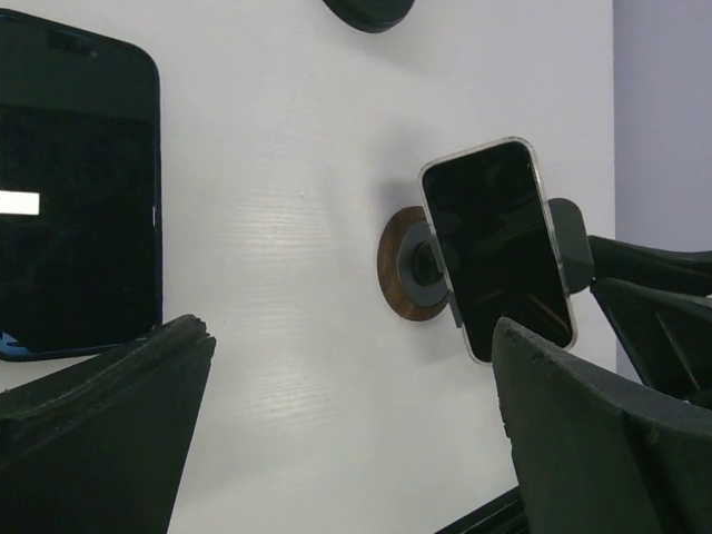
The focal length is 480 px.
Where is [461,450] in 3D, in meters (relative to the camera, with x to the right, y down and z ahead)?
(0.095, 0.166, 0.433)

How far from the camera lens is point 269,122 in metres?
0.305

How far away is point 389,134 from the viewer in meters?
0.378

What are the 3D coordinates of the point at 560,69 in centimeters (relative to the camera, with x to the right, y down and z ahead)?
(24.5, -23.7, 57.4)

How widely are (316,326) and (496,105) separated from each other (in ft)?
0.996

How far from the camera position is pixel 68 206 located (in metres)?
0.222

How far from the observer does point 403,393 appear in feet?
1.255

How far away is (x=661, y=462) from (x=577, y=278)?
25.8cm

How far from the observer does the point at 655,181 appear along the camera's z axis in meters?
0.686

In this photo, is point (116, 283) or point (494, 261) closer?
point (116, 283)

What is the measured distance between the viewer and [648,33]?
0.699 metres

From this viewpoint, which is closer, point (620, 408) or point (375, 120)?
point (620, 408)

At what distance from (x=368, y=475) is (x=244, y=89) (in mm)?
281

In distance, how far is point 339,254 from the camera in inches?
13.47

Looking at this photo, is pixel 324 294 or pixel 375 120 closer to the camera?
pixel 324 294

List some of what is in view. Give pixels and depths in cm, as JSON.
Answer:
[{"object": "dark phone", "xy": [65, 184], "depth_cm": 22.1}]

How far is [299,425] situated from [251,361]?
2.29 inches

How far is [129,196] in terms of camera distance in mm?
240
